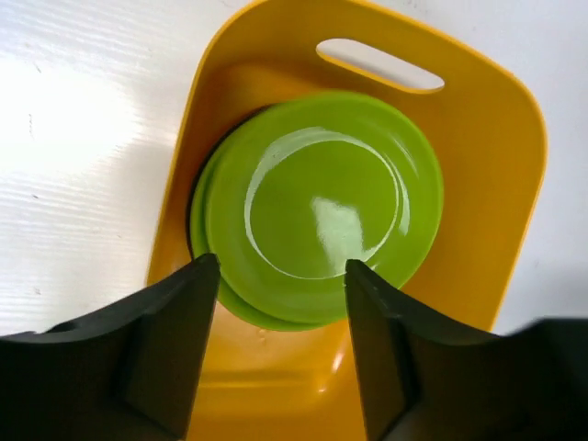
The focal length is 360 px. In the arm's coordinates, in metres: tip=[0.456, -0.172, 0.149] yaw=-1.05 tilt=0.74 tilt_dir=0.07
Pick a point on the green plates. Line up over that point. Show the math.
Green plates: pixel (317, 208)
Where the gripper would land: (236, 224)
Offset right in the image ≈ 0.053 m
Offset up in the image ≈ 0.008 m
Image right, in the arm's axes = (cos(yaw), sin(yaw)) = (cos(-1.05), sin(-1.05)) = (0.498, -0.867)
Image up, in the arm's axes = (-sin(yaw), cos(yaw)) = (0.867, 0.498)
Move = offset right * image right + offset up * image up = 0.053 * (0.498, -0.867) + 0.008 * (0.867, 0.498) = (0.033, -0.042) m
New position = tip + move = (0.456, -0.172) + (0.033, -0.042) = (0.489, -0.214) m
Distance to move = sqrt(0.033^2 + (-0.042)^2) = 0.053 m
Lined up to begin with (within 0.02 m)? 0.053 >= 0.02, so no
